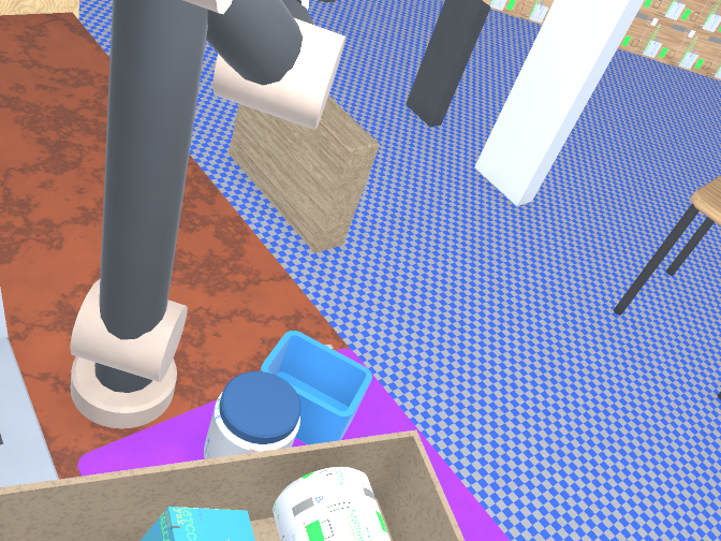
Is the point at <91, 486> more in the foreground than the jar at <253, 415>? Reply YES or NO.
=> YES
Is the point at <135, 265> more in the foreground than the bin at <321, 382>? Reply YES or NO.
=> YES
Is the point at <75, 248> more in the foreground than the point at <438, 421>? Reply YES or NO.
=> YES
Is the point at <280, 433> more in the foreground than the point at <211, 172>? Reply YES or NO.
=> YES
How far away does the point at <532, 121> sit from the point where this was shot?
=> roughly 96.8 inches
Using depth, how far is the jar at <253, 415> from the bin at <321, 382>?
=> roughly 6.5 inches
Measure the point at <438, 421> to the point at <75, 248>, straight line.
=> roughly 43.1 inches
